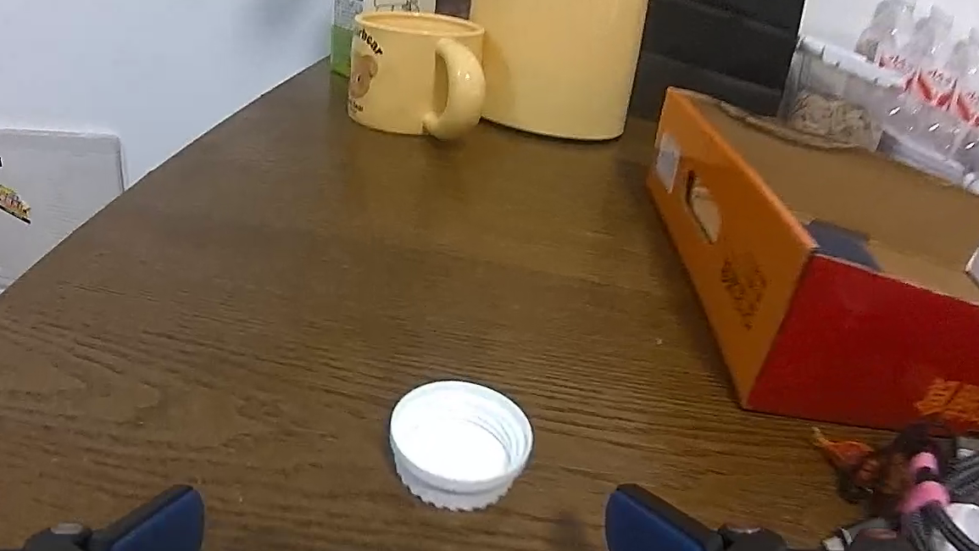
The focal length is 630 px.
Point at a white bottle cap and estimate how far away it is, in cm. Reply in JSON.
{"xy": [459, 439], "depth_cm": 17.8}
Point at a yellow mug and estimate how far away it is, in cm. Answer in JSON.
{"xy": [417, 75], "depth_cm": 39.5}
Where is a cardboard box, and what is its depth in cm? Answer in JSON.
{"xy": [859, 290], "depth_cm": 18.0}
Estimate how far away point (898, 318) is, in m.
0.18
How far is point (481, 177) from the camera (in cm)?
37.4
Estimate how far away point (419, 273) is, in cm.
28.0
